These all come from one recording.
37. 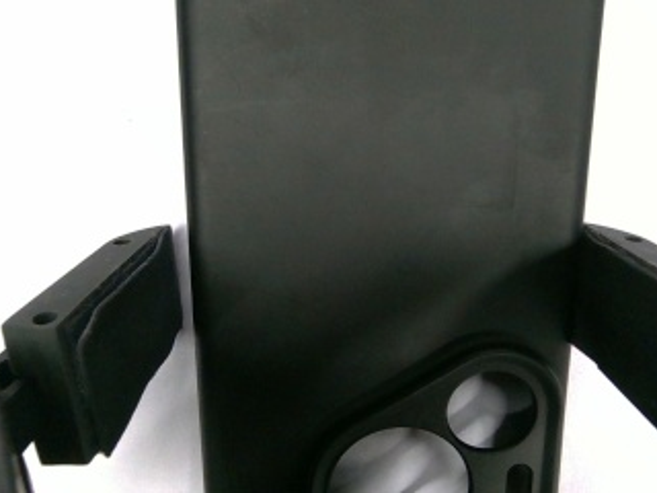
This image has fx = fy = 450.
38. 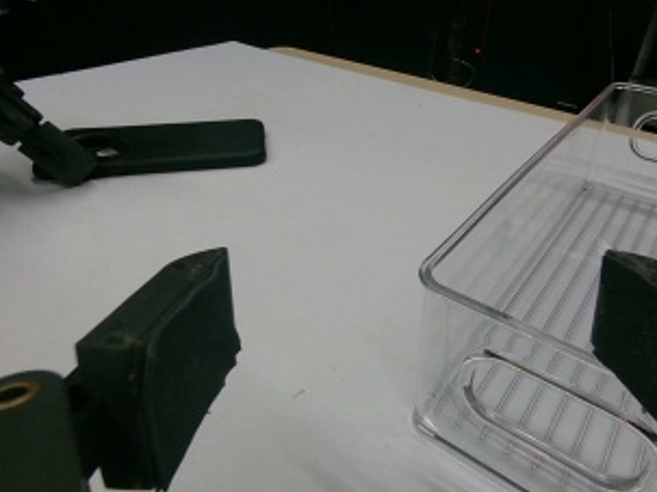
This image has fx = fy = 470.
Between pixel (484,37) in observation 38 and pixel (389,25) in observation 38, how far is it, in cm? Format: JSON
{"value_cm": 53.6}

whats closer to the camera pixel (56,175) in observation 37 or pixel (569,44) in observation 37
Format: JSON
{"value": "pixel (569,44) in observation 37"}

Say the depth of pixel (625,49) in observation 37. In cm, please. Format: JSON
{"value_cm": 9.0}

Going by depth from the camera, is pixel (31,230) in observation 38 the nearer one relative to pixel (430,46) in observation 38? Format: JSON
{"value": true}

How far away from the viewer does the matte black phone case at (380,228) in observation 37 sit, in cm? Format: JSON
{"value_cm": 8.1}

